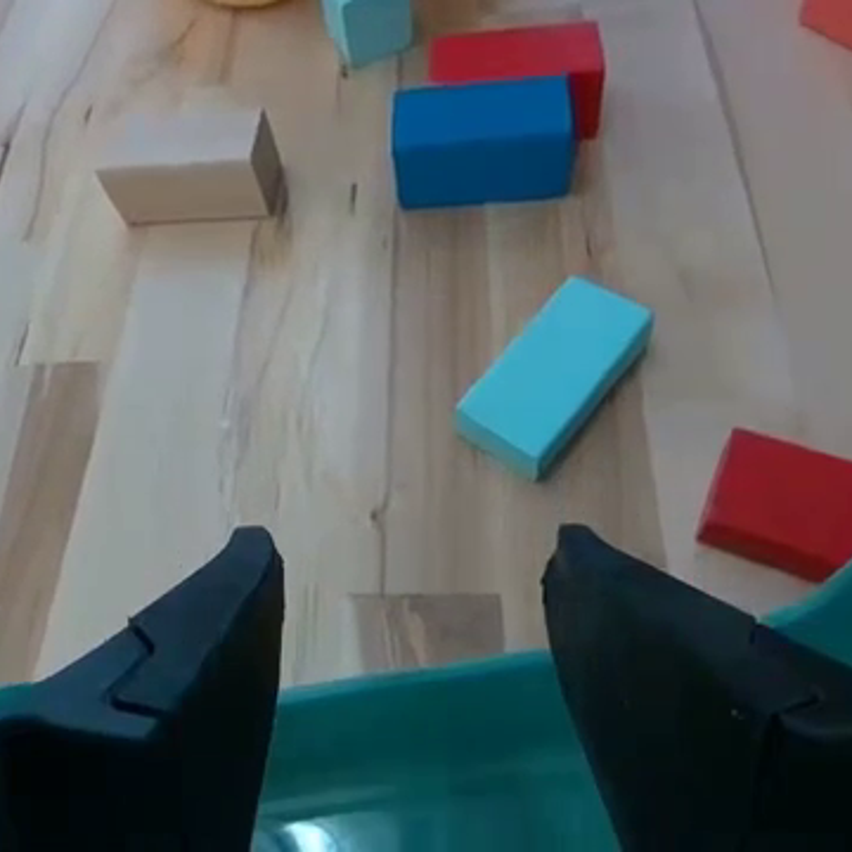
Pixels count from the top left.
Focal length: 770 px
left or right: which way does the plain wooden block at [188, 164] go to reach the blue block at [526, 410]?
right
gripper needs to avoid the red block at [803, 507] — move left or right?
left
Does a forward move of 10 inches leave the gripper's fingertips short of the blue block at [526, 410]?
no
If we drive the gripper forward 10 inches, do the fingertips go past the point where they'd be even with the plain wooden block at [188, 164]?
yes
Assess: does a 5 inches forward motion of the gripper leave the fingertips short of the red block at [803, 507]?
no
